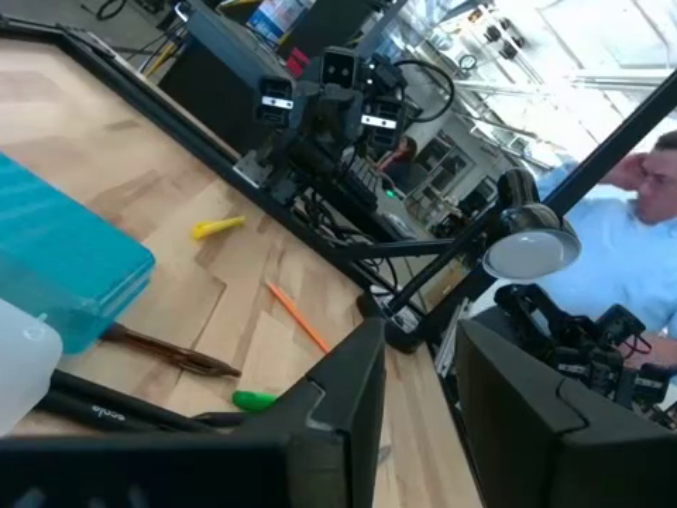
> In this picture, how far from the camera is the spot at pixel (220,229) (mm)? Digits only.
467
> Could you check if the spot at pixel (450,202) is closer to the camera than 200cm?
No
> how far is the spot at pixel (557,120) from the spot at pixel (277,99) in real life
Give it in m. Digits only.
3.536
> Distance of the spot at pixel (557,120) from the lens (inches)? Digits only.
136.7
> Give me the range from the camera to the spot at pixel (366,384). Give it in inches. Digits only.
2.8
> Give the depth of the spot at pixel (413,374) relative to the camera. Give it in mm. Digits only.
527
